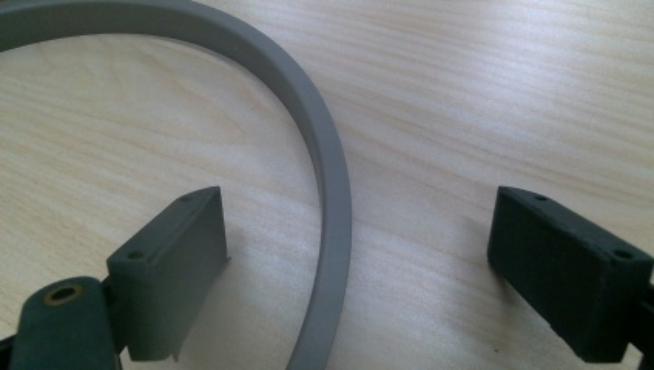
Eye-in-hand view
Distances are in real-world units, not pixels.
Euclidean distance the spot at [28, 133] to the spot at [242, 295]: 4.2 in
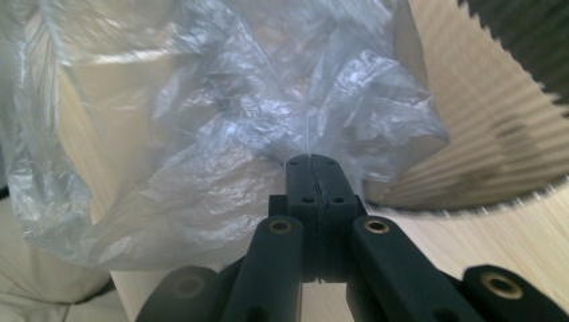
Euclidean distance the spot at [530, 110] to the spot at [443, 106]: 4.5 in
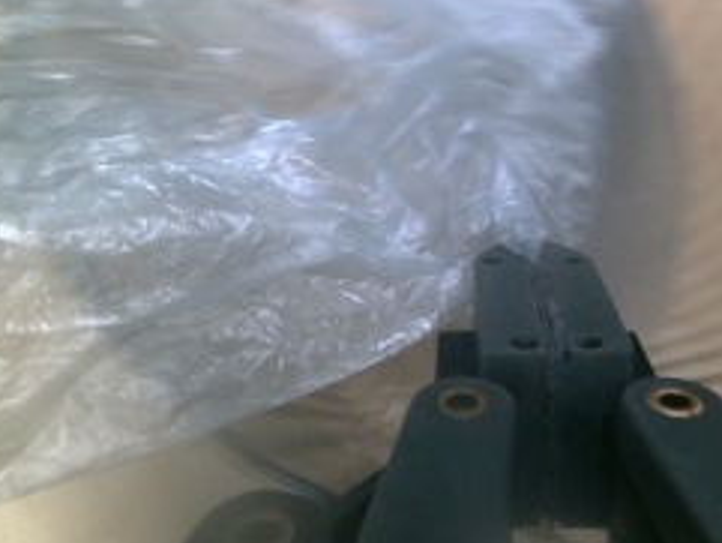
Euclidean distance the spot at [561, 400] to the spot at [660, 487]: 0.8 in
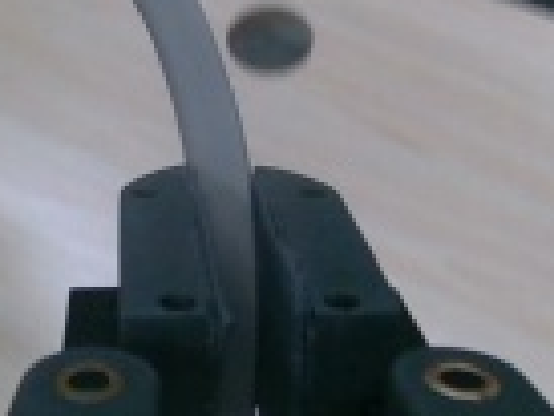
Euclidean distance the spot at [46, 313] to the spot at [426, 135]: 8.7 in
